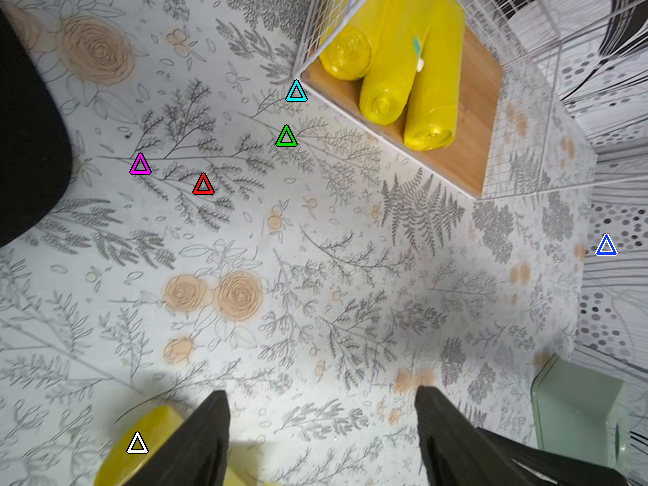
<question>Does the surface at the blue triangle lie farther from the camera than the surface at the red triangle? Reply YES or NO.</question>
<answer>YES.</answer>
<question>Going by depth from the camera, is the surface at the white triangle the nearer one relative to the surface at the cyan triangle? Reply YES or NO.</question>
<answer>YES.</answer>
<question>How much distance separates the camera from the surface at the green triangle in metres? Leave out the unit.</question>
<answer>0.244</answer>
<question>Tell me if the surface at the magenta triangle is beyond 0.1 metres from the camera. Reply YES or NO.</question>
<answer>YES.</answer>
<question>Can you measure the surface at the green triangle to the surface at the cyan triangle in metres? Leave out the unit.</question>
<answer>0.041</answer>
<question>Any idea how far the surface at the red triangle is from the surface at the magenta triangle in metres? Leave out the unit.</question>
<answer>0.042</answer>
